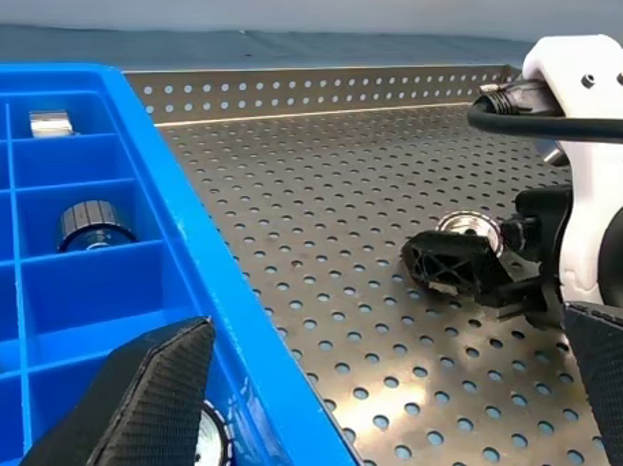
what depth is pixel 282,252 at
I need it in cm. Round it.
32 centimeters.
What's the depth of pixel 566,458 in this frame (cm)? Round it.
22 centimeters.
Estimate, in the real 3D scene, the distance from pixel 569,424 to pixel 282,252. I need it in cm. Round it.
18 centimeters.
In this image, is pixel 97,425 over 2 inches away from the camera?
Yes.
